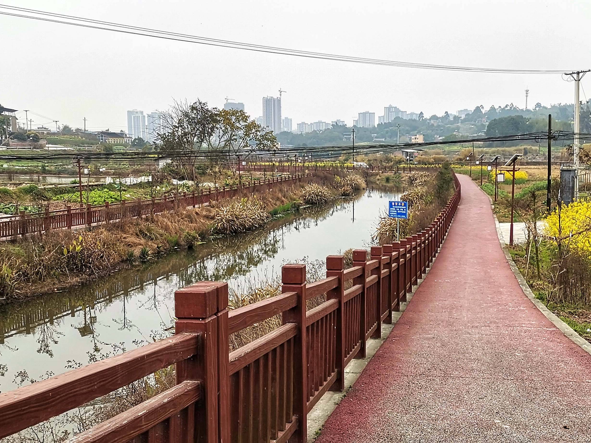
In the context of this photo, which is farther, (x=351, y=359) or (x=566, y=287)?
(x=566, y=287)

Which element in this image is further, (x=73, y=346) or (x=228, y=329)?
(x=73, y=346)

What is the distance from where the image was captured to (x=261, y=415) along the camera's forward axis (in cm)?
365

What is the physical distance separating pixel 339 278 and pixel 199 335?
2.78 meters

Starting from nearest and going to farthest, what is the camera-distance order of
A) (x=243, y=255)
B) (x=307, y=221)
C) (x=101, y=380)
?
(x=101, y=380) → (x=243, y=255) → (x=307, y=221)

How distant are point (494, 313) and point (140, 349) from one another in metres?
9.26

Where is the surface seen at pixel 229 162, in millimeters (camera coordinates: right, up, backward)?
(-5835, 5207, -56568)

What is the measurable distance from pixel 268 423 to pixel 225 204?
28104mm

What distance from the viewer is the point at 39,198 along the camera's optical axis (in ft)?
109

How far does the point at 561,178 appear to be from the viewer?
2929 cm

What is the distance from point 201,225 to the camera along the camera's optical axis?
28369 millimetres

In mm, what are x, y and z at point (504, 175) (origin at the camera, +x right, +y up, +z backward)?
(11871, 2599, -35203)

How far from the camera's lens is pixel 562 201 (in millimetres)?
27083

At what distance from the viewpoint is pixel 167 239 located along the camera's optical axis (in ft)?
82.2

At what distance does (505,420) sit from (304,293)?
7.44ft

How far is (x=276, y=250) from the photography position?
26288 millimetres

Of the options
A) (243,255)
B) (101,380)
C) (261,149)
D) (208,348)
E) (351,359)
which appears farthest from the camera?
(261,149)

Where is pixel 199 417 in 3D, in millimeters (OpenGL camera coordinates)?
(-416, -857, -2789)

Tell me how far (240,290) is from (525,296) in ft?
24.0

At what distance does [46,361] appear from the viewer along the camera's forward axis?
12.5 metres

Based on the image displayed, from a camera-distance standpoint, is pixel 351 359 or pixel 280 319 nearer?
pixel 351 359

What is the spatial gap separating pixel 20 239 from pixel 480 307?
14.1 metres

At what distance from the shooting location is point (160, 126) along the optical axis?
5279cm
